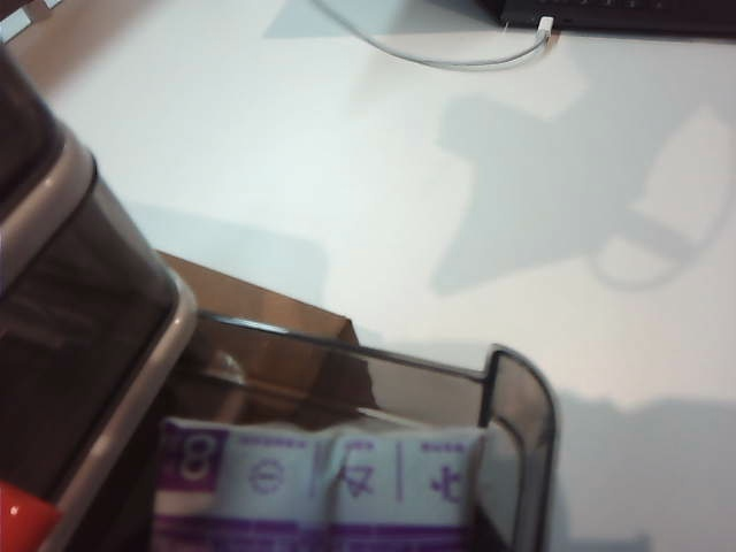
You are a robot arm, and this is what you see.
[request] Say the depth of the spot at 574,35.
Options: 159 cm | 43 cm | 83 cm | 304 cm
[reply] 43 cm
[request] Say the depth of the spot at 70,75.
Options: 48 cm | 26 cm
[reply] 48 cm
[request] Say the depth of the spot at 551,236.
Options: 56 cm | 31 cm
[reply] 31 cm
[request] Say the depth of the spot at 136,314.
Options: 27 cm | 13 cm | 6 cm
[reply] 13 cm
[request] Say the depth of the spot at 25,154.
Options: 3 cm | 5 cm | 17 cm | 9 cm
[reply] 9 cm
